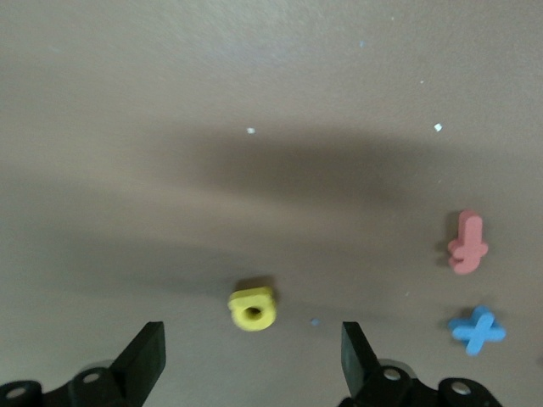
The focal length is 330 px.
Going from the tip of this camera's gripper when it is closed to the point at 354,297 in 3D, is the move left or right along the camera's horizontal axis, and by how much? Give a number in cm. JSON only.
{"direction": "right", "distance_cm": 5.7}

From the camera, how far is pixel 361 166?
0.533 ft

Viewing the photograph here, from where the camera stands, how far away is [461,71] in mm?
145

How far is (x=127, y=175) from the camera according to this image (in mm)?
170

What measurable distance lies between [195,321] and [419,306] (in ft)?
0.440

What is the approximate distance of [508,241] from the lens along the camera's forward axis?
0.173 m

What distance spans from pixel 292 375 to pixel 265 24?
203 mm

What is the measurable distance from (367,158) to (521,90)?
7.3cm

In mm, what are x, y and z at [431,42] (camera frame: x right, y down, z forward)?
(68, -72, 142)

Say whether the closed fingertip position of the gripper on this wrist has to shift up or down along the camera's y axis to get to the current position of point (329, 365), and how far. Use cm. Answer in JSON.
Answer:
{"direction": "down", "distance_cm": 3.9}

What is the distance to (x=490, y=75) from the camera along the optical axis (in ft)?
0.477

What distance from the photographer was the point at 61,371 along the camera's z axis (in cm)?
22.1

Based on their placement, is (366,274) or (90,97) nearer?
(90,97)

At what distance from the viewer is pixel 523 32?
13.9cm

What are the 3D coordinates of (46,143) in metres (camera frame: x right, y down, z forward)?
(-0.116, -0.032, 0.166)

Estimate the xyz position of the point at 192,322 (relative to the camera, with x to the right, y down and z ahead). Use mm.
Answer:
(-50, 71, 202)

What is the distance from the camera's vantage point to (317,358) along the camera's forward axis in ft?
0.682

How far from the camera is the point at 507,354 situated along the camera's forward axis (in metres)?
0.200

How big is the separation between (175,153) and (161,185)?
1.9cm

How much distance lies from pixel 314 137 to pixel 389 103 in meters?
0.037

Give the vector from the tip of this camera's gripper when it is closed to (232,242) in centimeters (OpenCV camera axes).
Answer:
(-1.2, -4.3, 1.7)

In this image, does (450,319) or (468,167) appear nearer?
(468,167)

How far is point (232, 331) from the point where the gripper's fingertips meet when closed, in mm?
44

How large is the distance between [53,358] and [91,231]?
10.5 cm

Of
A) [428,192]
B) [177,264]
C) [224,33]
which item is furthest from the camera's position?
[177,264]

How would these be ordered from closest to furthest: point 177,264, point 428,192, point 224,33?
point 224,33 < point 428,192 < point 177,264

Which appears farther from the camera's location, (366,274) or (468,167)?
(366,274)
